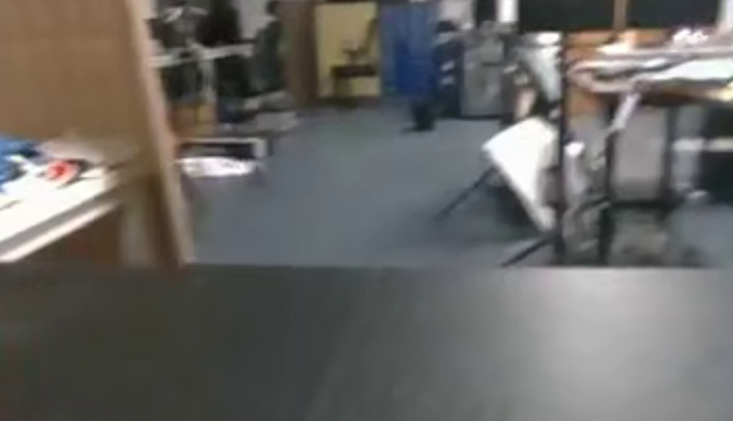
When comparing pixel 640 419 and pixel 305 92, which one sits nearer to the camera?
pixel 640 419

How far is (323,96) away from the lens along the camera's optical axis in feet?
26.08

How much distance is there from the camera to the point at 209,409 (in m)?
0.44

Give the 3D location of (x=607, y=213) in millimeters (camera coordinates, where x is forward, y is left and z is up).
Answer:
(2235, -788, -13)

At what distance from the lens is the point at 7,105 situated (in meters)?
1.54

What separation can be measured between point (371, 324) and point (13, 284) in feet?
1.25

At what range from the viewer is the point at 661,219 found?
3.28 meters

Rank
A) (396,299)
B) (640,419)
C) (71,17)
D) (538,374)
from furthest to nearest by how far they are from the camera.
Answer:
(71,17), (396,299), (538,374), (640,419)

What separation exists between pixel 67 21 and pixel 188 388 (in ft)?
4.16

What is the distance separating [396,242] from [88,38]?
1983mm

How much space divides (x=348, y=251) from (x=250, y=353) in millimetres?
2695

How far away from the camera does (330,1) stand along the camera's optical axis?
305.32 inches

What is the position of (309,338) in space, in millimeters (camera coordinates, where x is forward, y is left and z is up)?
(526, 44, -100)

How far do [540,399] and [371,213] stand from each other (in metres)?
3.37

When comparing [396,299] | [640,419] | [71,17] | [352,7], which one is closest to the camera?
[640,419]

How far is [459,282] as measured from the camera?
23.93 inches

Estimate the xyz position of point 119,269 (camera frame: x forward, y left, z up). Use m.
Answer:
(0.707, 0.253, -0.062)

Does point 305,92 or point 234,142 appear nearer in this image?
point 234,142

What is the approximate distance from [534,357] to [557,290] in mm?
120

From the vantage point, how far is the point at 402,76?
787.1 centimetres

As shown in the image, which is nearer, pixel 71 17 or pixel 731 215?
pixel 71 17

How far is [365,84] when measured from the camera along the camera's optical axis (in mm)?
7916

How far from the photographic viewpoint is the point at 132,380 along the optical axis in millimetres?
485
